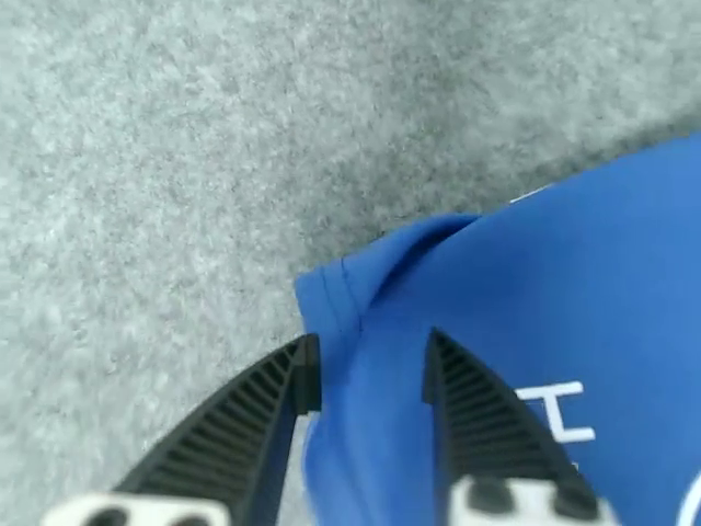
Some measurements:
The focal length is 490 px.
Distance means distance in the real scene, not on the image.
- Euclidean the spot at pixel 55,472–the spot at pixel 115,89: 14 centimetres.
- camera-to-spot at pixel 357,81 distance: 16 centimetres.
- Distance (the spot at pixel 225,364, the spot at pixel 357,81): 10 centimetres.
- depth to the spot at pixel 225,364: 17 centimetres.
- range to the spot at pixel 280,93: 17 centimetres.
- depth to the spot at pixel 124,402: 17 centimetres.
